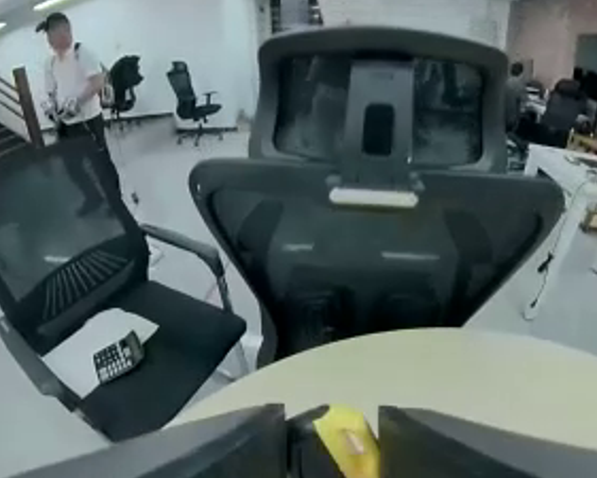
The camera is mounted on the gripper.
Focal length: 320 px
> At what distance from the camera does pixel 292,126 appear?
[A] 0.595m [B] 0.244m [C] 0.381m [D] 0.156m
C
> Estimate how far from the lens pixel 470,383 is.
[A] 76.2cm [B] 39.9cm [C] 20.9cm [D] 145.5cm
B
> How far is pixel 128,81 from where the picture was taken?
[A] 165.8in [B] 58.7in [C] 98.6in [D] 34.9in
A
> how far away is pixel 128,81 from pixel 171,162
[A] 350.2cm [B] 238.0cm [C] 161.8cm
C
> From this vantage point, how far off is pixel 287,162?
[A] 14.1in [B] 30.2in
A
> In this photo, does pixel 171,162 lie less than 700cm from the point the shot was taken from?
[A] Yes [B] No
A
